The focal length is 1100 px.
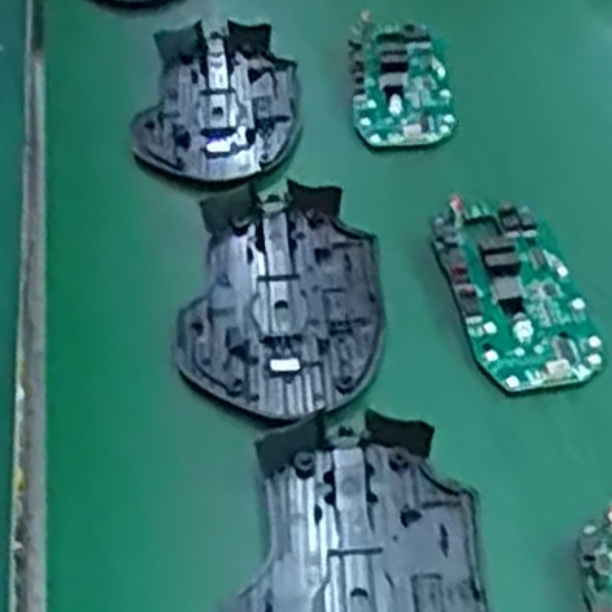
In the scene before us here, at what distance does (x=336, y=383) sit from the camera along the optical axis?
1.269ft

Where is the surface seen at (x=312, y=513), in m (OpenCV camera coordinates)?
(0.002, 0.066, 0.350)

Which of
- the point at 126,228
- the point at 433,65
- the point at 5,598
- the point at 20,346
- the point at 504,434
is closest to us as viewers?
the point at 5,598

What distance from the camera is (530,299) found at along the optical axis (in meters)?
0.405

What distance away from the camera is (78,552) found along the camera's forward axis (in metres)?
0.355

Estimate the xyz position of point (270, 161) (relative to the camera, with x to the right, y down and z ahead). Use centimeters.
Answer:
(-1.5, -6.3, 47.5)

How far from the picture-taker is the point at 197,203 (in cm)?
44.9

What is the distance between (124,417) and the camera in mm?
391

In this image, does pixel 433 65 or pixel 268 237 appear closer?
pixel 268 237

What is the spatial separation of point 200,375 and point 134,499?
0.052 metres

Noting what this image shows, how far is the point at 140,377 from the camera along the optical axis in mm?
400

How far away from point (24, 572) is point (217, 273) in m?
0.136

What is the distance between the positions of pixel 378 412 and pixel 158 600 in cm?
9.4

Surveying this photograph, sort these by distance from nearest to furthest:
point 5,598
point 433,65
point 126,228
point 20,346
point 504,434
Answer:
point 5,598 < point 504,434 < point 20,346 < point 126,228 < point 433,65

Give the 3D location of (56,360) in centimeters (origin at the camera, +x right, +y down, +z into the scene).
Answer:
(-9.5, 2.1, 41.5)

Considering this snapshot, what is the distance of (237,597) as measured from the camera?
33.0 cm

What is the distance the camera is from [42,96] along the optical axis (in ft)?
1.697

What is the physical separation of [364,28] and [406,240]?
13.8 centimetres

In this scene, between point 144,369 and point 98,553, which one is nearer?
point 98,553

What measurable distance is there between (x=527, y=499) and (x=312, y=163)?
18.7cm

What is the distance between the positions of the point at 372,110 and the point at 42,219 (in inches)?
6.01

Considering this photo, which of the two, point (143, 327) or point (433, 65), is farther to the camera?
point (433, 65)

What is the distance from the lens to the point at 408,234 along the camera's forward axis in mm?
435
